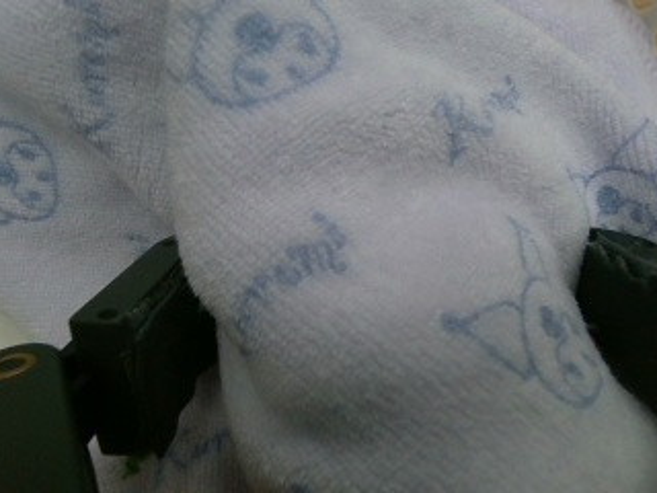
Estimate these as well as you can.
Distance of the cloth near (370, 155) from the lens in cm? 6.9
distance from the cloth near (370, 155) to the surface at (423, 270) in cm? 2.0
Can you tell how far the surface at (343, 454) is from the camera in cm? 6.6
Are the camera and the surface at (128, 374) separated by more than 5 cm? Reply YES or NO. YES
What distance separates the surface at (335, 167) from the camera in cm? 6.9
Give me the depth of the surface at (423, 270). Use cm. 6.5
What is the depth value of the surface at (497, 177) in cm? 7.5
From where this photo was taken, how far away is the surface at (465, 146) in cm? 7.3
